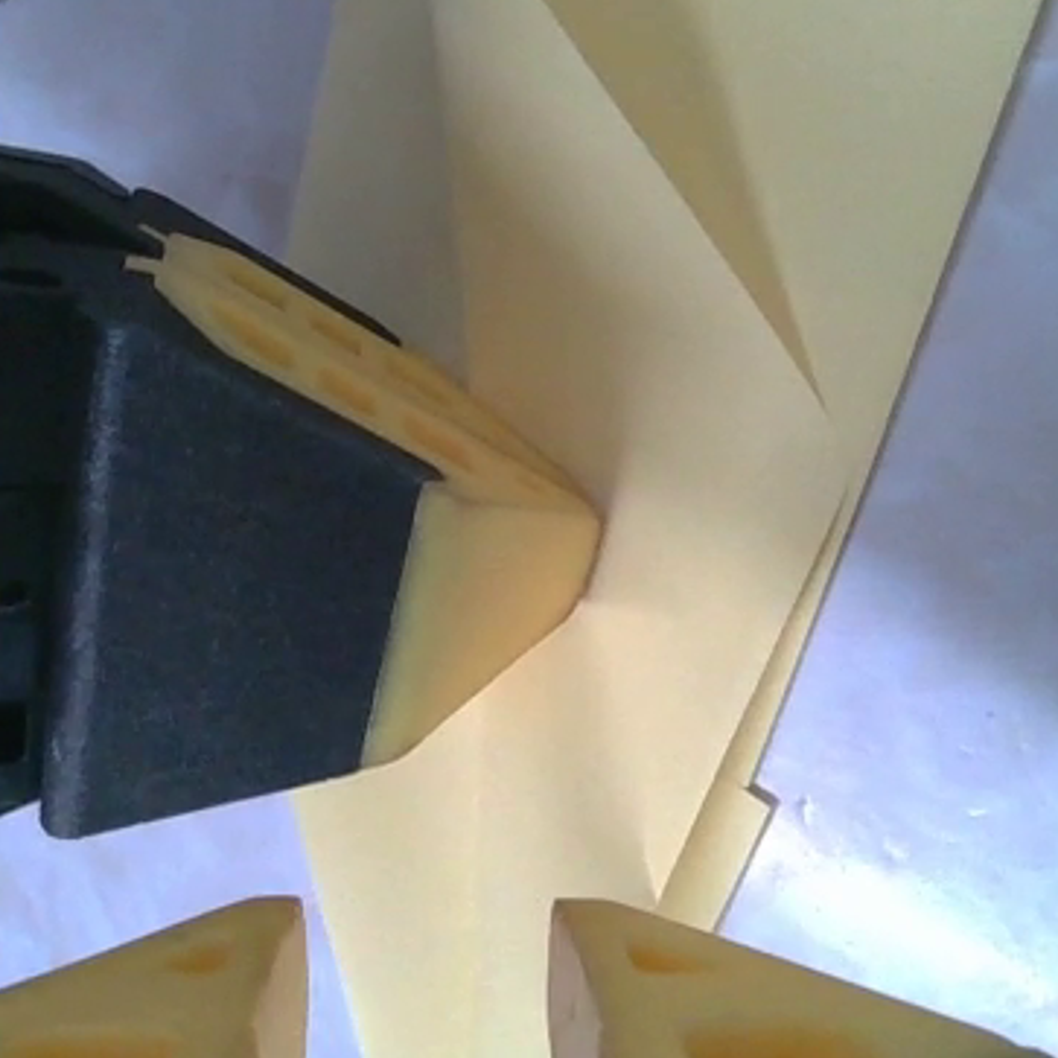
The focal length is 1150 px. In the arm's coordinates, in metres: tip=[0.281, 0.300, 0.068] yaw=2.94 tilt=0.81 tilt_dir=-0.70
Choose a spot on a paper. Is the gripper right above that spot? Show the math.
Paper: pixel (692, 115)
Spot straight below the gripper: (758, 784)
Error right in the image ≈ -0.009 m
Error up in the image ≈ 0.078 m
Image right, in the arm's axes = (cos(yaw), sin(yaw)) = (cos(2.94), sin(2.94)) = (-0.980, 0.200)
Image up, in the arm's axes = (-sin(yaw), cos(yaw)) = (-0.200, -0.980)
Move = error right × image right + error up × image up = -0.009 × (-0.980, 0.200) + 0.078 × (-0.200, -0.980) = (-0.007, -0.078) m
Goal = tip + move = (0.281, 0.300) + (-0.007, -0.078) = (0.274, 0.222) m
Length of the move = √((-0.007)² + (-0.078)²) = 0.078 m
Lined up (within 0.02 m)? 0.078 ≥ 0.02, so no
